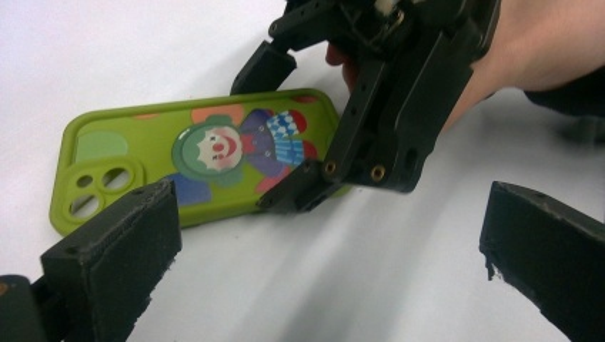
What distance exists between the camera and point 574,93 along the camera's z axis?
163mm

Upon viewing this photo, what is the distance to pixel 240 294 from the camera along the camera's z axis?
13.7 centimetres

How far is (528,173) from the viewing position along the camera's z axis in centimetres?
18.8

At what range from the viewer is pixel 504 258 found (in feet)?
0.261

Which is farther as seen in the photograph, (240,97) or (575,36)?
(240,97)

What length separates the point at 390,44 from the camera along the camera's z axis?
0.110 m

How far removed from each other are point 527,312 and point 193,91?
8.75 inches

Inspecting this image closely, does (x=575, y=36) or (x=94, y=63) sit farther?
(x=94, y=63)

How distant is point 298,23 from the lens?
15.4 cm

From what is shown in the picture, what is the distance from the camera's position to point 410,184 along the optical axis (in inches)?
4.55

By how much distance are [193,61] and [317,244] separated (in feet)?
0.520

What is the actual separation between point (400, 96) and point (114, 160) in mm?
140

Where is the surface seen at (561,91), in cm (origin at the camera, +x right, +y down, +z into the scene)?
(14.0, -4.2, 16.5)

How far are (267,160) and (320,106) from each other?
0.052 metres

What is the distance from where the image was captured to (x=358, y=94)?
0.387 feet

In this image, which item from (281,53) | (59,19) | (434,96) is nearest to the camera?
(434,96)

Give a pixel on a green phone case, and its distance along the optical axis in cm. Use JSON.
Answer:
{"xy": [141, 167], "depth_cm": 15.6}

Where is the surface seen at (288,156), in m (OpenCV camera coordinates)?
(-0.006, -0.008, 0.167)
